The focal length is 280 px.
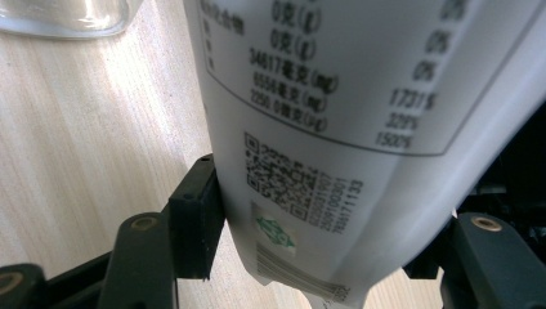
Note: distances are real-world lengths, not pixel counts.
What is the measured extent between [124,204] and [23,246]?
0.040m

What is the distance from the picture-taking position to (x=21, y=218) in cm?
11.6

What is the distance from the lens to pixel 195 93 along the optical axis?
0.178 m

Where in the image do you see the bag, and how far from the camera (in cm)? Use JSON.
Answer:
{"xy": [322, 97], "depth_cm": 4.3}

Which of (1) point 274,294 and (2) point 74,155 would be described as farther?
(1) point 274,294

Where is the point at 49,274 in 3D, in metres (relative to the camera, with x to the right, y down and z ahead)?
(-0.095, 0.052, 0.119)

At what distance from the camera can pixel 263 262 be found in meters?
0.086

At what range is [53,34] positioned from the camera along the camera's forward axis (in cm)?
12.9

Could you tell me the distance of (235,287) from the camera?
6.87 inches

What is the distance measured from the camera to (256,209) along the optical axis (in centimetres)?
7.0

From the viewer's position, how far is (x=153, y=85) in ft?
0.528

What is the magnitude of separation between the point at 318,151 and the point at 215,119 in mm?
24

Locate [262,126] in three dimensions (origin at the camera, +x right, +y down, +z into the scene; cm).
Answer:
(-0.2, -0.5, 5.2)

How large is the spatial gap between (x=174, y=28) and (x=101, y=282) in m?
0.157

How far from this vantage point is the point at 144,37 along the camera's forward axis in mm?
162

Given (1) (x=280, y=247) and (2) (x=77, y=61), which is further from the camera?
(2) (x=77, y=61)

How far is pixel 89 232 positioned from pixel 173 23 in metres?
0.129
